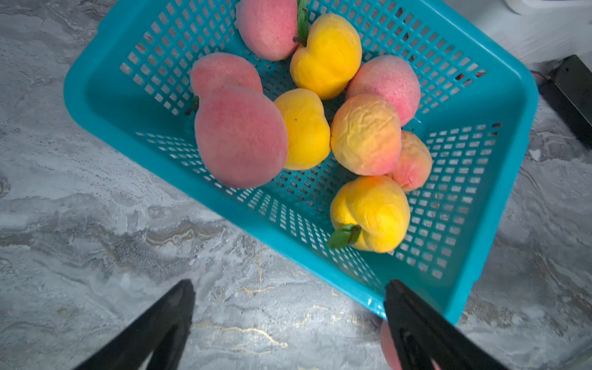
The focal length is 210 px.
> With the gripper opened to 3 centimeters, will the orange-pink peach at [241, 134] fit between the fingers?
No.
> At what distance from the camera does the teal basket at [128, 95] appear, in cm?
Roughly 18.2 centimeters.
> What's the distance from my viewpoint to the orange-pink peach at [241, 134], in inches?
5.6 inches.
